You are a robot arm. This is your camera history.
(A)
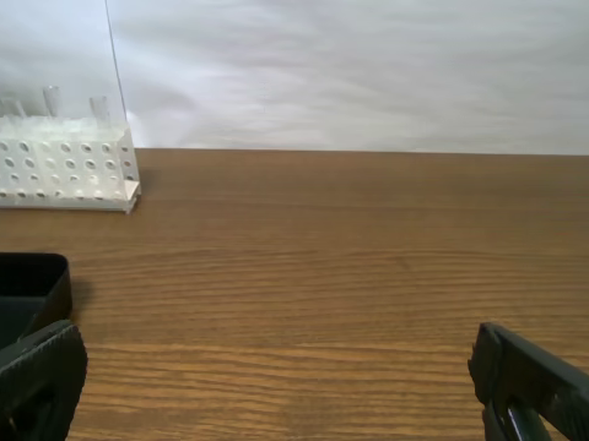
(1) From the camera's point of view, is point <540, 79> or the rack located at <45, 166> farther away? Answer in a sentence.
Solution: Point <540, 79> is farther.
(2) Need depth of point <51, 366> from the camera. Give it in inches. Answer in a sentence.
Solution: It's about 3.2 inches away.
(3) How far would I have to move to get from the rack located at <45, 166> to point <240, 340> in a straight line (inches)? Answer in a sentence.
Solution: It comes to 11.8 inches.
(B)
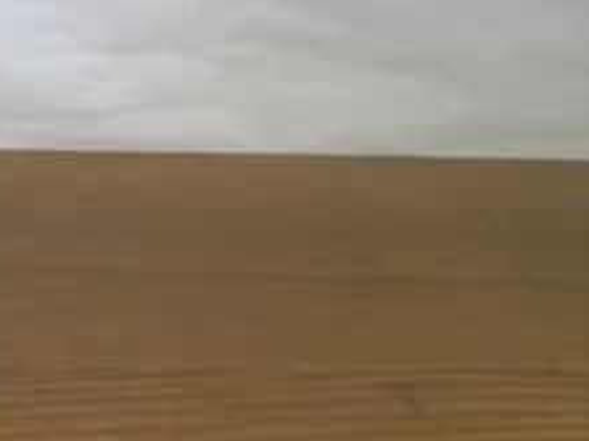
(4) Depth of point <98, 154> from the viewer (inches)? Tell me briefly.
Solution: Somewhere near 24.1 inches.
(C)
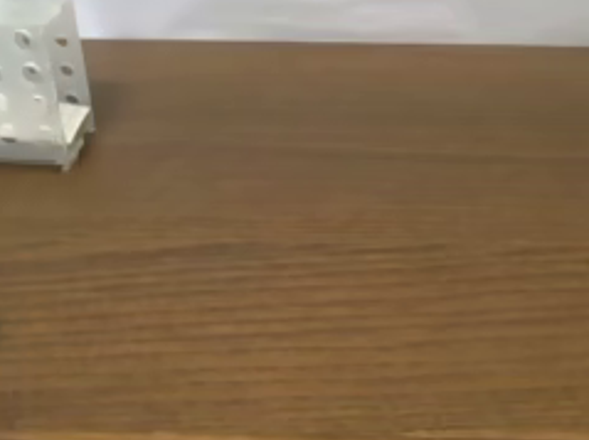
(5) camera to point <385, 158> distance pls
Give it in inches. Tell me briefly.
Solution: Looks like 19.0 inches.
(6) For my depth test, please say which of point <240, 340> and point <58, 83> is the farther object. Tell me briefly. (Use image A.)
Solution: Point <58, 83>, I'd say.
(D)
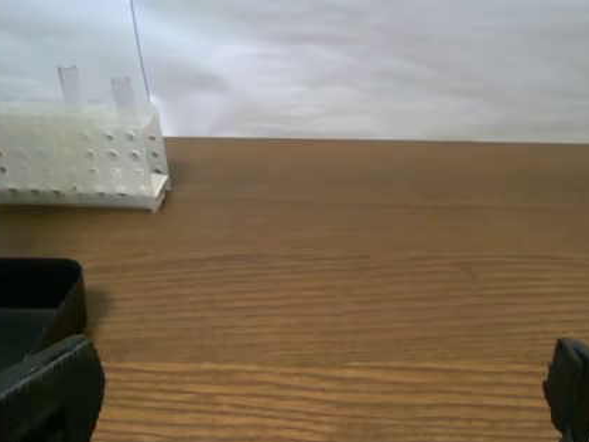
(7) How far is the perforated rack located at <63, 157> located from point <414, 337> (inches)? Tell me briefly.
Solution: Somewhere around 14.2 inches.
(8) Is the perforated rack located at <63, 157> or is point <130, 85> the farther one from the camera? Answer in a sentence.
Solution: I'd go with point <130, 85>.
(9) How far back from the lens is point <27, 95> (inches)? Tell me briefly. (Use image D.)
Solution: About 24.2 inches.
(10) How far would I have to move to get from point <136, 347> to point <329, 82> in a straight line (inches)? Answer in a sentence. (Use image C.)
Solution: That's roughly 10.7 inches.
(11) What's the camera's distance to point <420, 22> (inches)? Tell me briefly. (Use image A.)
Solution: Estimated at 21.3 inches.
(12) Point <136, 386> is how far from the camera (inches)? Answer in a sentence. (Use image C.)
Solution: It's about 13.3 inches away.
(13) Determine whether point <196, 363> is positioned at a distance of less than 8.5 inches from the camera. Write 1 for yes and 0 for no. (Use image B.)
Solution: 0
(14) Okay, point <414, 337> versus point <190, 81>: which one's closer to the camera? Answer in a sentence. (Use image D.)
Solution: Point <414, 337> is in front.
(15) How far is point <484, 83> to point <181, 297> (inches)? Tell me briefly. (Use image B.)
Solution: Straight line: 11.9 inches.
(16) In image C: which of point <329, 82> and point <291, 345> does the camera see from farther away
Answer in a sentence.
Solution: I'd go with point <329, 82>.
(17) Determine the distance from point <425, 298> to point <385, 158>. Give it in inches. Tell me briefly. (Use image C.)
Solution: Somewhere around 5.0 inches.
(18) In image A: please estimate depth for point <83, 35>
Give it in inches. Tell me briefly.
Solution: About 20.6 inches.
